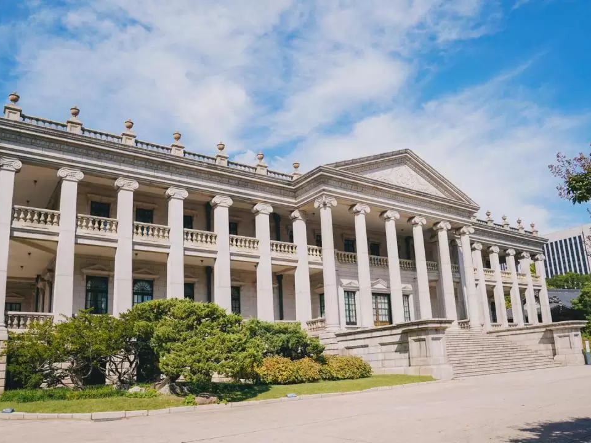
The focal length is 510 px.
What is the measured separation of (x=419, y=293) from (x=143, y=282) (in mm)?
16173

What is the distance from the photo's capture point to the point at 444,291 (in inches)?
1310

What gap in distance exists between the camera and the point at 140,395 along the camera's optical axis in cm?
1560

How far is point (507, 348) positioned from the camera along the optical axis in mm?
27765

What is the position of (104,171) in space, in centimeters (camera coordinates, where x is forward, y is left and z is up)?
(2372, 881, 228)

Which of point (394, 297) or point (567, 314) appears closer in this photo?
point (394, 297)

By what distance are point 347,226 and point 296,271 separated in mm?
7195

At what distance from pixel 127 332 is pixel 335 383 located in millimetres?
7809

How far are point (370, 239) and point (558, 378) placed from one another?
17901mm

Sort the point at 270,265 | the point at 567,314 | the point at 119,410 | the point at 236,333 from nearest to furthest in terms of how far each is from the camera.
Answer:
the point at 119,410, the point at 236,333, the point at 270,265, the point at 567,314

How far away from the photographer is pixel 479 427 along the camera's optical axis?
9320 millimetres

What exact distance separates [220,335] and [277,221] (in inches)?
637

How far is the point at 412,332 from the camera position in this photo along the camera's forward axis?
72.1 ft

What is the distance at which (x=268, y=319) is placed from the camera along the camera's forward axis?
27062 millimetres

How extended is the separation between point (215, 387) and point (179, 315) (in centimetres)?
279

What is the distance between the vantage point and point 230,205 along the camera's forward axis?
2834 cm

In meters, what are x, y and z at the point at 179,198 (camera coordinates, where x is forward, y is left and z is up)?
(25.88, 5.83, 1.16)

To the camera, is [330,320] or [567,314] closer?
[330,320]

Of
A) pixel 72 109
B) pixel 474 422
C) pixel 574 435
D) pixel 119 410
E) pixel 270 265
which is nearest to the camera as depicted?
pixel 574 435

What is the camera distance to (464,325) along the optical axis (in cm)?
3334

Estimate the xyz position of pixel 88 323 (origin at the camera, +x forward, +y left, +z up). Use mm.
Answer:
(17641, 7097, -3492)

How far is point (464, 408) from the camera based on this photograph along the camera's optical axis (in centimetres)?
1199

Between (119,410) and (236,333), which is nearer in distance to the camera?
(119,410)
